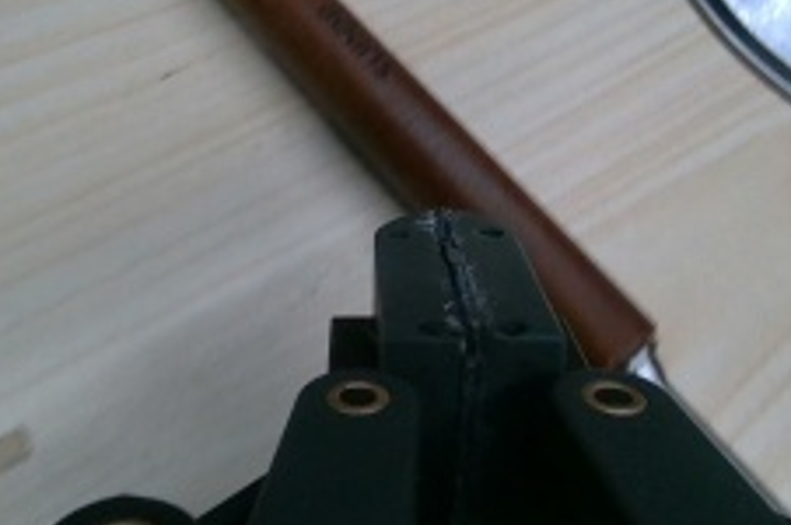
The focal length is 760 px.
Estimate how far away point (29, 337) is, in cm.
13.5
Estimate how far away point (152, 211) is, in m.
0.15
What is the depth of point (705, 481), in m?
0.06
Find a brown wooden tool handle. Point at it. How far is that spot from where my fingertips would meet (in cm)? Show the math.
Where the fingertips would meet: at (436, 278), depth ~ 11.4 cm
Brown wooden tool handle: at (404, 131), depth ~ 14.7 cm
Ahead = object depth - fingertip depth = 14.7 - 11.4 = 3.3 cm
Right of the fingertips ~ -0.3 cm
Down from the fingertips ~ -2.6 cm
Straight-line distance = sqrt(ahead**2 + right**2 + down**2) = sqrt(3.3**2 + (-0.3)**2 + (-2.6)**2) = 4.2 cm
